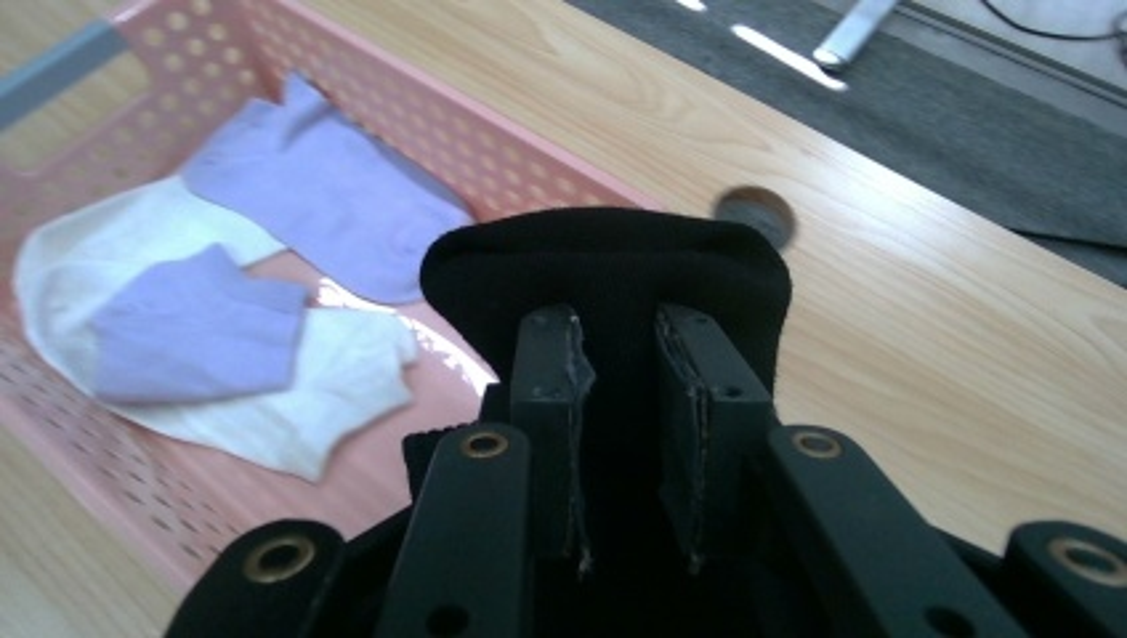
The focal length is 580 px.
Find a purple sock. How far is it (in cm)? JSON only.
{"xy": [312, 187], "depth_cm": 32.8}
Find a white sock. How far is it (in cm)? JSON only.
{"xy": [328, 386], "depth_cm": 28.3}
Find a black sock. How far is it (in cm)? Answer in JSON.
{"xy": [604, 280], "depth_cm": 10.4}
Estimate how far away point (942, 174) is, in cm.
110.4
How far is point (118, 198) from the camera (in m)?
0.320
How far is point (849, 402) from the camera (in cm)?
29.1
